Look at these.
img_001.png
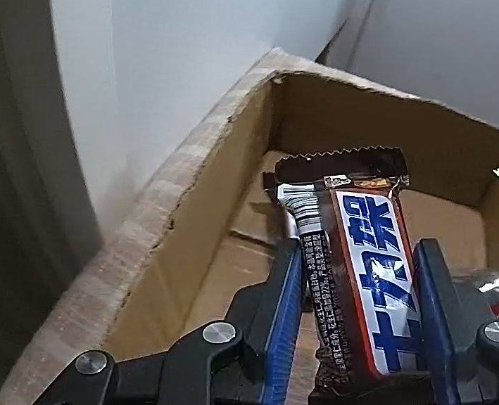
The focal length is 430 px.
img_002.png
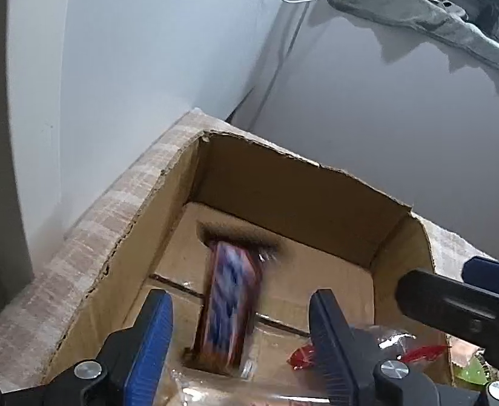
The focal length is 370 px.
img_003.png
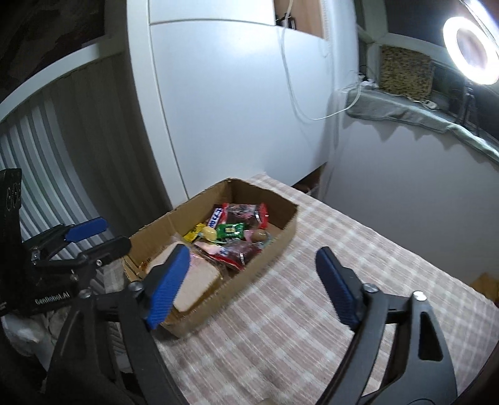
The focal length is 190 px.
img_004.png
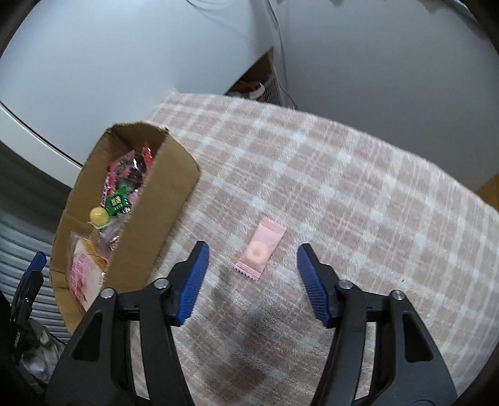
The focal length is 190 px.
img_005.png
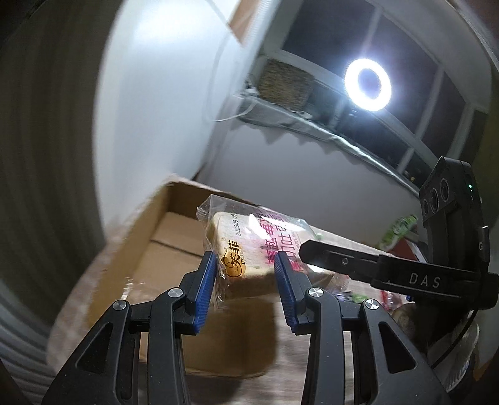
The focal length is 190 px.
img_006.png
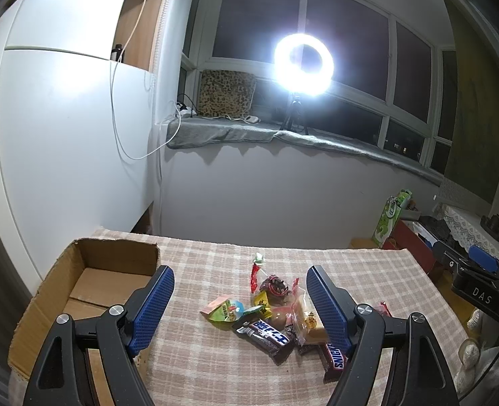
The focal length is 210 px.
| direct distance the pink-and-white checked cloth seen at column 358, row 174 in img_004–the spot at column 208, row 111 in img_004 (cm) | 19.7 |
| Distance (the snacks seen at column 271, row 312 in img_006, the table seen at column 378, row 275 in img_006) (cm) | 27.9 |
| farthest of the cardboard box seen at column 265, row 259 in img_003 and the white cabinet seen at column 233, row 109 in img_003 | white cabinet |
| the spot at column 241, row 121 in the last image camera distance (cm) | 99.9 |
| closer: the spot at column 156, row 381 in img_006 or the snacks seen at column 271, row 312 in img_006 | spot at column 156, row 381 in img_006 |
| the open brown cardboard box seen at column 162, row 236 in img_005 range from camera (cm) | 26.9 |
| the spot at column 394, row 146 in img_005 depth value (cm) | 132.1 |
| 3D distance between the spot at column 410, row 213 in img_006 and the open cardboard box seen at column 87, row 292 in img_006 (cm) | 122.1 |
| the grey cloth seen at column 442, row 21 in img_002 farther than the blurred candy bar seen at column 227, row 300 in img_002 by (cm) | 39.0 |
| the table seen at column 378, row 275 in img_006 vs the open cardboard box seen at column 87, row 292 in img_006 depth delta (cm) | 14.5 |
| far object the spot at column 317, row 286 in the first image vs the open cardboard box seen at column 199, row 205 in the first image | open cardboard box seen at column 199, row 205 in the first image |
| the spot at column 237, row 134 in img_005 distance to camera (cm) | 75.7 |
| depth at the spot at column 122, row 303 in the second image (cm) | 17.4 |
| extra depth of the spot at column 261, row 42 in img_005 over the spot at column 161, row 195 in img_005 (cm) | 48.4 |
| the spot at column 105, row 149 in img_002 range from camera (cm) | 24.0 |
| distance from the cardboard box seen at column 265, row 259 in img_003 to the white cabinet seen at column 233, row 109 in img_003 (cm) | 30.9 |
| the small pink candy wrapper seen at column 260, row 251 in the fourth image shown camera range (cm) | 14.7 |
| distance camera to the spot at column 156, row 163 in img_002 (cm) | 30.5 |
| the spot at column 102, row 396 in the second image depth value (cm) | 7.1 |
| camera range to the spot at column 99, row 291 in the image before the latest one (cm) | 12.1 |
